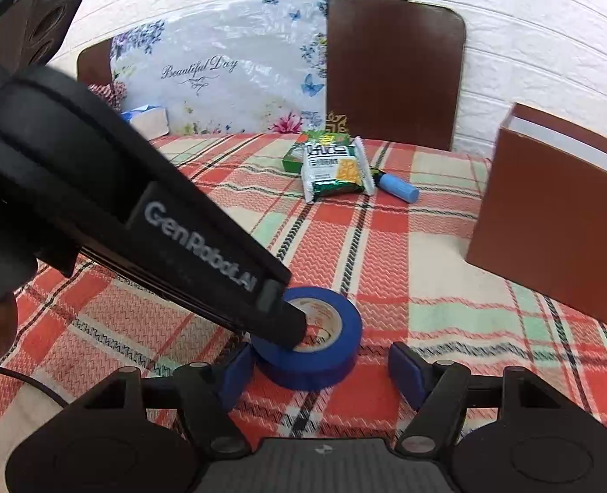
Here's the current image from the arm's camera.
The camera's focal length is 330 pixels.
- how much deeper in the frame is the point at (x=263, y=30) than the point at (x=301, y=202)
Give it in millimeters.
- approximately 140 mm
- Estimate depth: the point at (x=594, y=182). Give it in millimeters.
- approximately 130 mm
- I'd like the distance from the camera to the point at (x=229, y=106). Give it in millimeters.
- approximately 533 mm
